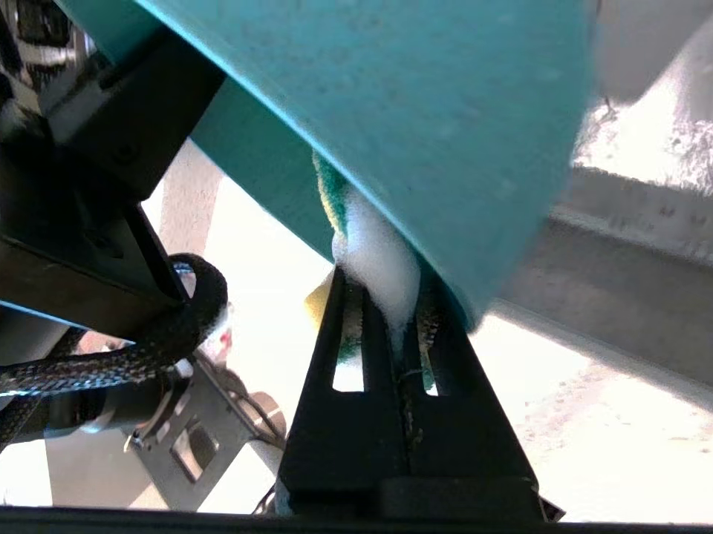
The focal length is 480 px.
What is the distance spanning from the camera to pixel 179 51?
11.3 centimetres

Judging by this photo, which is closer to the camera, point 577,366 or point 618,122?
point 577,366

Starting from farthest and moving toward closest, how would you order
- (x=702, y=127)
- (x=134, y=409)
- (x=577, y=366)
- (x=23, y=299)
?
(x=134, y=409), (x=702, y=127), (x=577, y=366), (x=23, y=299)

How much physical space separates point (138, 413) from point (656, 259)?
0.534 m

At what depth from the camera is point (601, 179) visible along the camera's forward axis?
40.2cm

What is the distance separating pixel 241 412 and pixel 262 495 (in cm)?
8.7

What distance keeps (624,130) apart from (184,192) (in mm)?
390

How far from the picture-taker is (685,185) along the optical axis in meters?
0.365

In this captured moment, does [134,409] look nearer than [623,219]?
No

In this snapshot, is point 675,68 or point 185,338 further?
point 675,68

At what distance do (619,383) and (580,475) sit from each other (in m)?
0.064

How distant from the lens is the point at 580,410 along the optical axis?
26.7cm

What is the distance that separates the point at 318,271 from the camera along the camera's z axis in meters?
0.374

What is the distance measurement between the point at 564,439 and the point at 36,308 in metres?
0.274

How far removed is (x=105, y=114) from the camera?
0.112 meters

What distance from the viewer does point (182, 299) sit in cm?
11.6

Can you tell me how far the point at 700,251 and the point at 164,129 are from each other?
1.337 feet

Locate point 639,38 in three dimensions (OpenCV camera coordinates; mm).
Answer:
(207, -168, 356)

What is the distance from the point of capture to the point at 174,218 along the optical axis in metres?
0.481

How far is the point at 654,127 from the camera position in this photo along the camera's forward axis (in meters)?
0.367

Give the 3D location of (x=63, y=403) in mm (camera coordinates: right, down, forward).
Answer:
(-283, 132, 444)

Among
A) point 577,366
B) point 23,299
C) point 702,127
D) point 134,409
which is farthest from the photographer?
point 134,409

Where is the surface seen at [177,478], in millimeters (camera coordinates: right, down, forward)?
(-210, 247, 543)
